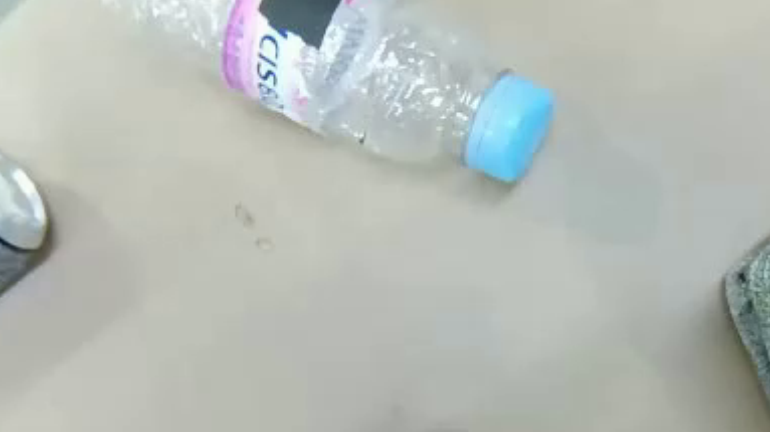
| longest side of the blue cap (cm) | 3.2 |
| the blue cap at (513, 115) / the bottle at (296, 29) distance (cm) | 7.1 |
